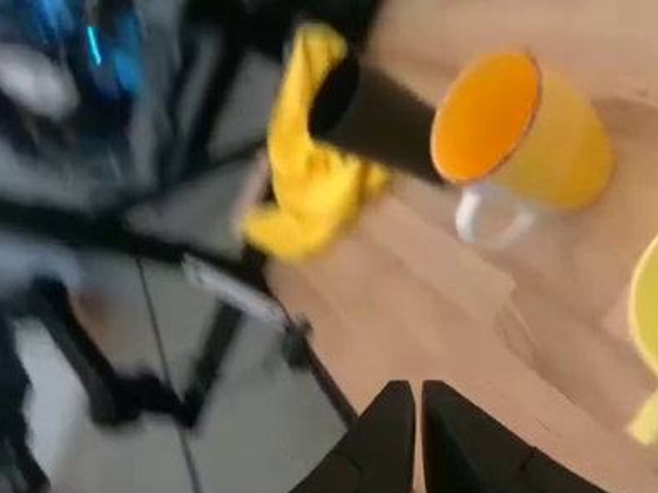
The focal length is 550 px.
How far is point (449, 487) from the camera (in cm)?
8.1
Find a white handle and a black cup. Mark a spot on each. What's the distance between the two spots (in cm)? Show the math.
White handle: at (478, 195), depth: about 33.9 cm
Black cup: at (368, 117), depth: about 41.4 cm
Gap in the image plane: about 10.1 cm
Depth gap = 41.4 - 33.9 = 7.5 cm
Distance = sqrt(gap in the image plane^2 + depth gap^2) = sqrt(10.1^2 + 7.5^2) = 12.6 cm
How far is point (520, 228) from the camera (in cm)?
42.1
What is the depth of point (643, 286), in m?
0.243
